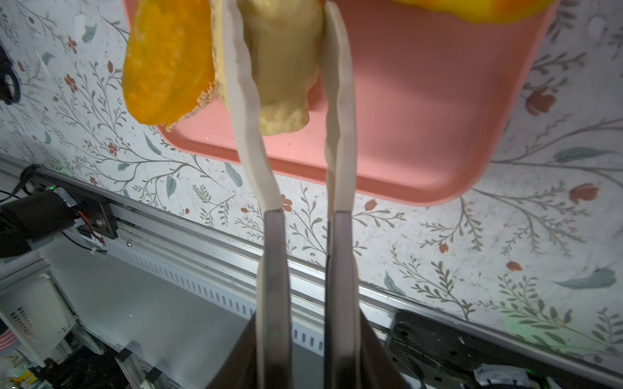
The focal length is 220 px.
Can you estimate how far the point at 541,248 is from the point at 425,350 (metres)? Looks like 0.123 m.
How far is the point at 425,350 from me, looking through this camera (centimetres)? The camera is 19.6 cm from the point at 425,350.
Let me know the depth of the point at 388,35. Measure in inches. Somewhere near 4.9 in.
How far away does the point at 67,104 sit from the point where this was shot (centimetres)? 27.1 cm, roughly.
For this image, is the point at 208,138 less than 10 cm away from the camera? Nope
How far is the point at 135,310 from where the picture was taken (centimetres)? I'd say 45.4 cm.
